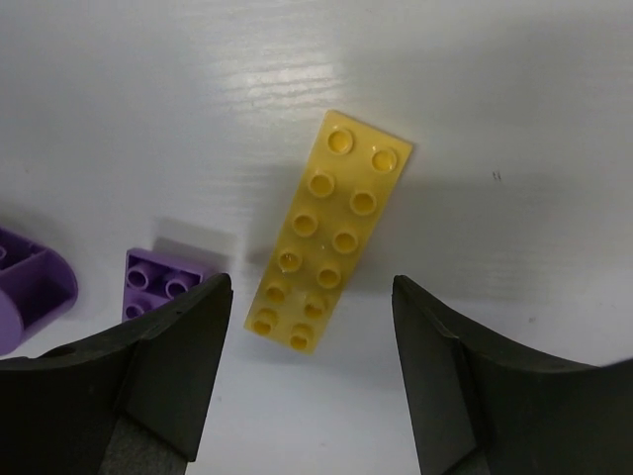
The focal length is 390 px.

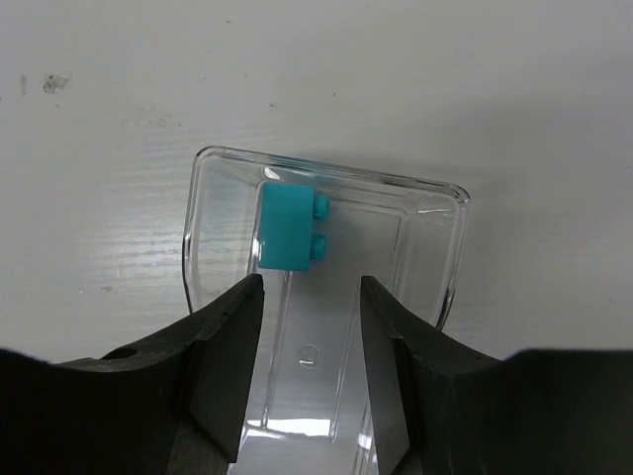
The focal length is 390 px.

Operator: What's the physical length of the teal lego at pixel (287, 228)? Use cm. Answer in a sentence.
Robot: Measured along its longest side, the teal lego at pixel (287, 228) is about 3.3 cm.
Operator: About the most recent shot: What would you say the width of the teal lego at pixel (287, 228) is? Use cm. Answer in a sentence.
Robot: To grasp the teal lego at pixel (287, 228), the gripper must open about 2.1 cm.
